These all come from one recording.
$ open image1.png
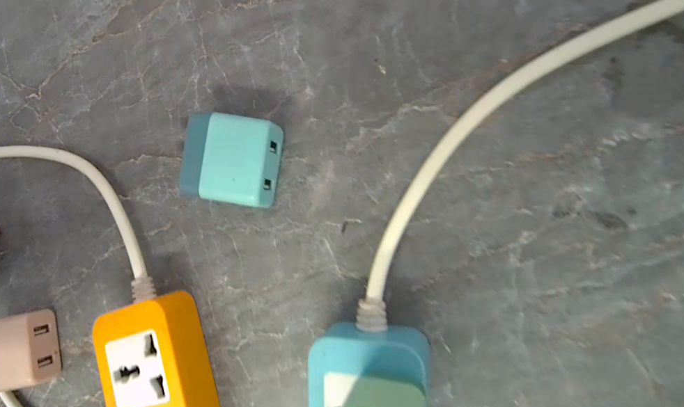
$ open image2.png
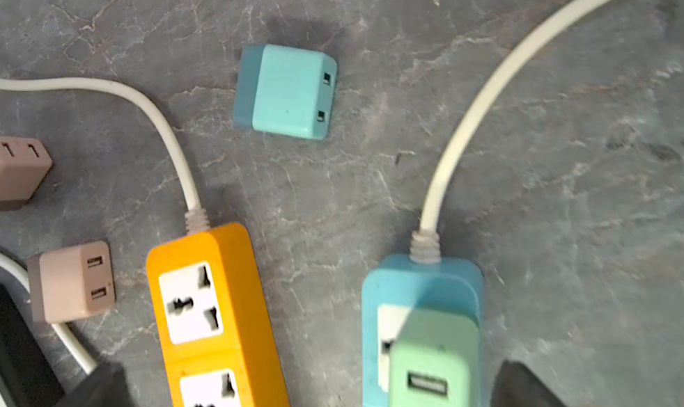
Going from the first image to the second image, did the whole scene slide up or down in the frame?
up
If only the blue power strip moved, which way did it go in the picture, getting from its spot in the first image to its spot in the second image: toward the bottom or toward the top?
toward the top
